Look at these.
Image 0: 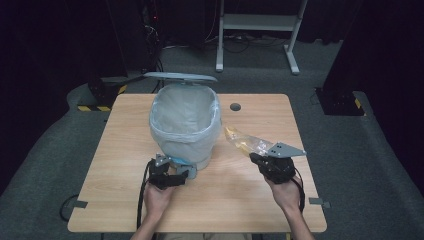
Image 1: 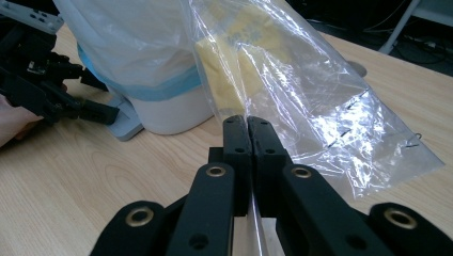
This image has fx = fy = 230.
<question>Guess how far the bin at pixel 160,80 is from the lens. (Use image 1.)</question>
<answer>Somewhere near 21.8 cm.</answer>
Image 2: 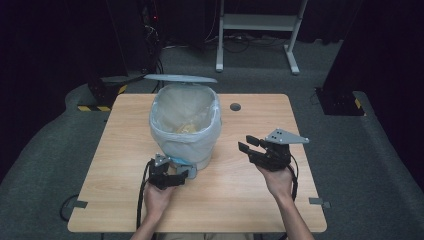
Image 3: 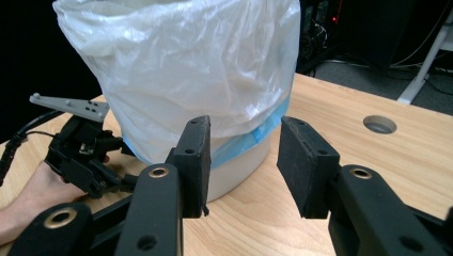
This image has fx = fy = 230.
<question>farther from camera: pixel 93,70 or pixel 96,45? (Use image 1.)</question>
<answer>Farther: pixel 93,70</answer>
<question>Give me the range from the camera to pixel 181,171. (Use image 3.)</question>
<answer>Roughly 7.5 cm.</answer>
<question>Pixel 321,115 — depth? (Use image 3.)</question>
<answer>42.0 cm or so.</answer>
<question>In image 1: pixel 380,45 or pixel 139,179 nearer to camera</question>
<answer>Looks like pixel 139,179.</answer>
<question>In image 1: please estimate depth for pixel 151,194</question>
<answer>Maybe 25.0 cm.</answer>
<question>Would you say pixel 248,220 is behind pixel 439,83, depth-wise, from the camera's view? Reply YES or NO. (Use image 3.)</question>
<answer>NO</answer>
